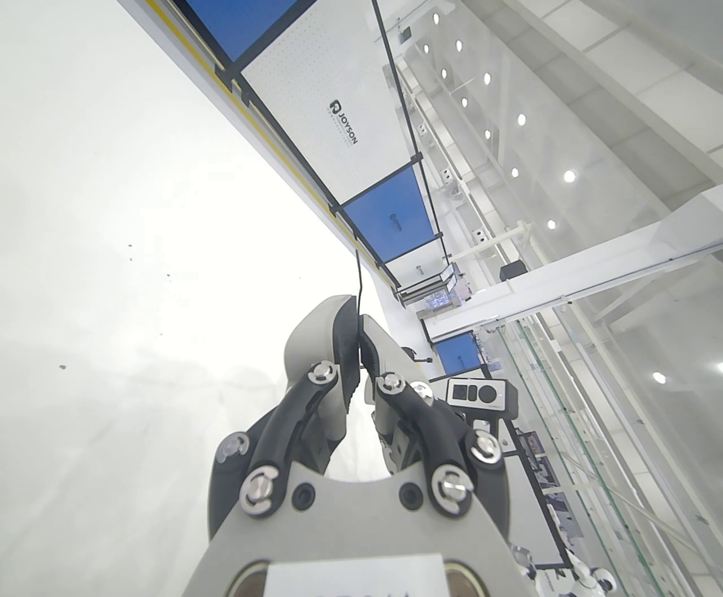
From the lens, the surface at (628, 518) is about 3.90 m away.
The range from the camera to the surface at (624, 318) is 3.70 m.
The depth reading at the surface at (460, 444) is 0.07 m.
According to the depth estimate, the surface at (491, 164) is 4.96 m from the camera.
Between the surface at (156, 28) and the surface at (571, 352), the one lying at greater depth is the surface at (571, 352).
